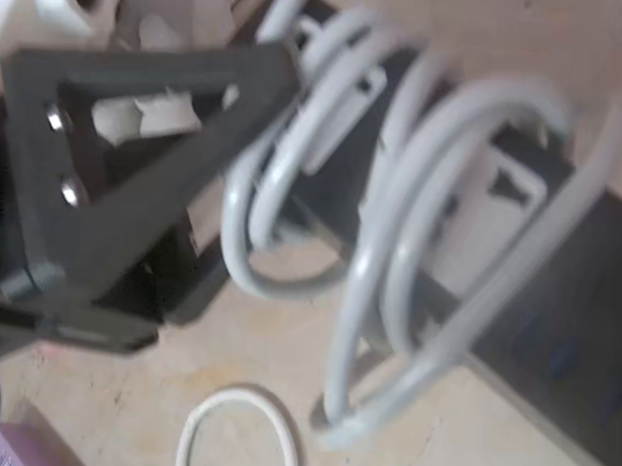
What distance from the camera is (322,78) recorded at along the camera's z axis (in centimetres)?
16.6

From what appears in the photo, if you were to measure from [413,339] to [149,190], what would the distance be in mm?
74

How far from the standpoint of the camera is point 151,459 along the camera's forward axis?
391mm

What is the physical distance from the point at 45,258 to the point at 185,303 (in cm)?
6.4

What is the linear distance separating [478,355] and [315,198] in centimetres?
5.4

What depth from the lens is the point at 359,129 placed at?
0.534 ft

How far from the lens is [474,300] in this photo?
13.8 cm

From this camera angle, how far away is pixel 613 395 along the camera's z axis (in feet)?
0.44

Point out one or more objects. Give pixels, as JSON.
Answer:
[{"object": "grey-white cord", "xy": [408, 173]}]

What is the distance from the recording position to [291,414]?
1.169 ft

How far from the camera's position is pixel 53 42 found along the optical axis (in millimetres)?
214

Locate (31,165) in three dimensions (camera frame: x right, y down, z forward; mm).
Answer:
(-73, -17, 152)

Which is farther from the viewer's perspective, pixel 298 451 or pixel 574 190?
pixel 298 451

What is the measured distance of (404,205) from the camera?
13.5 cm

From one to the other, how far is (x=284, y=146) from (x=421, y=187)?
38mm

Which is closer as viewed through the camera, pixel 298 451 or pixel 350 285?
pixel 350 285

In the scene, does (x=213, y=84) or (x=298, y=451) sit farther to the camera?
(x=298, y=451)

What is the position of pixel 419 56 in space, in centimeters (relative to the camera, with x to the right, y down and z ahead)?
(2.9, -4.4, 16.5)
